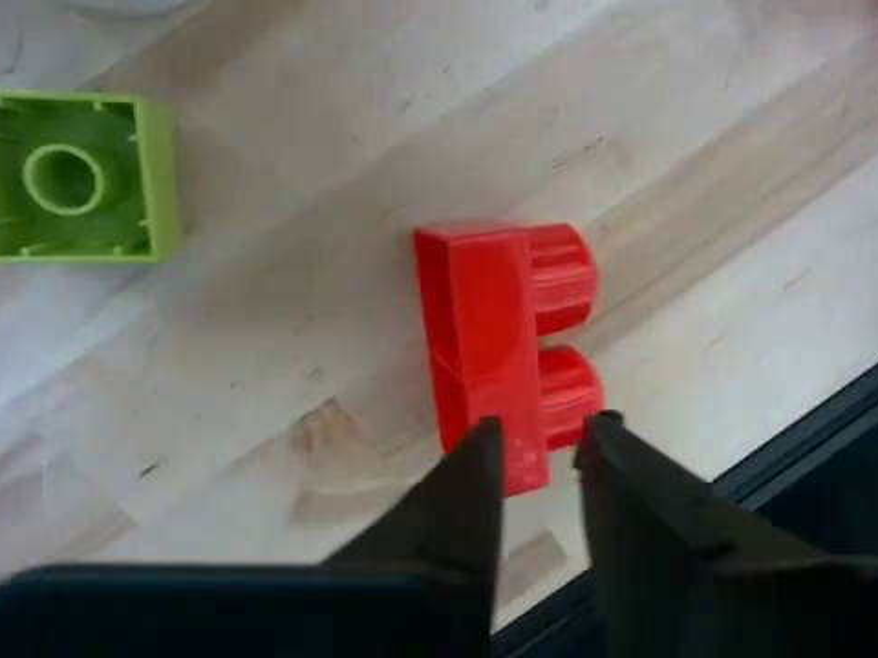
### After turning the picture upside down, would the red block at x=483, y=348 end up nearer the top edge than the green block at x=66, y=178?
Yes.

### If the red block at x=483, y=348 were moved halfway toward the green block at x=66, y=178, would it then be left of the green block at x=66, y=178 in the camera's view?
No.

### To slide the red block at x=483, y=348 until it touches the green block at x=66, y=178, which way, left or right, must the red block at x=483, y=348 be pushed as seen in the image?
Left.

